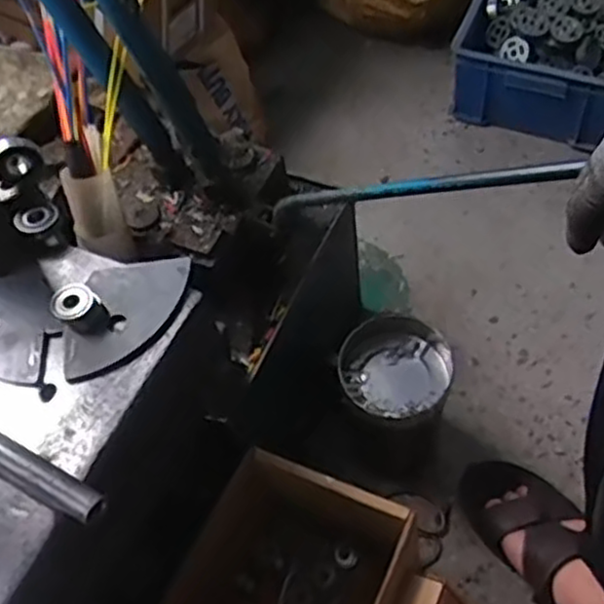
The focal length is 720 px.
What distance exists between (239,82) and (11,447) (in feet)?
2.825

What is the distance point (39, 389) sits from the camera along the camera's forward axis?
546 millimetres

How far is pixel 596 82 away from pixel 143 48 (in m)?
0.812

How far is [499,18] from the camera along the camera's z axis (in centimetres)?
122.0

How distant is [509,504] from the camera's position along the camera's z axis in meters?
0.863

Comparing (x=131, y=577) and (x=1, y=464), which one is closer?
(x=1, y=464)

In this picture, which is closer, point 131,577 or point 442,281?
point 131,577

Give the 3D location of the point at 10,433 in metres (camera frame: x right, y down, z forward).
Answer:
(-0.207, 0.094, 0.535)

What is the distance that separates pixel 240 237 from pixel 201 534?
35.0 cm

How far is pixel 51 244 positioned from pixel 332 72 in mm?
1016

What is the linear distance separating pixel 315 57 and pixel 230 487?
0.988 m

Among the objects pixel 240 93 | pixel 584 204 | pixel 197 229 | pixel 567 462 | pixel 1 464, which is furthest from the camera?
pixel 240 93

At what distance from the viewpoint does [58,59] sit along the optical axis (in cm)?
64.8

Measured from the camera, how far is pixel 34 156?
0.604m

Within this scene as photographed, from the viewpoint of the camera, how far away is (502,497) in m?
0.886

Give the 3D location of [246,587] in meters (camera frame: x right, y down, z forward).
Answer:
(-0.062, 0.330, 0.839)

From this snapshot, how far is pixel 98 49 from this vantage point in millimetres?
632

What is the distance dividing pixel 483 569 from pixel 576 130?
76.6 cm

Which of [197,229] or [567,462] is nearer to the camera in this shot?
[197,229]

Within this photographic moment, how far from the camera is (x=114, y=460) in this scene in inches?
33.32

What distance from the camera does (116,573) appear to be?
82.5 centimetres

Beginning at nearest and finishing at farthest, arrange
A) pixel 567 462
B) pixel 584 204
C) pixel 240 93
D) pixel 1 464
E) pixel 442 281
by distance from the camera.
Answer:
pixel 584 204, pixel 1 464, pixel 567 462, pixel 442 281, pixel 240 93

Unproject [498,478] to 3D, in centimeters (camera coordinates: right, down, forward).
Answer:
(25.0, 22.5, 89.7)
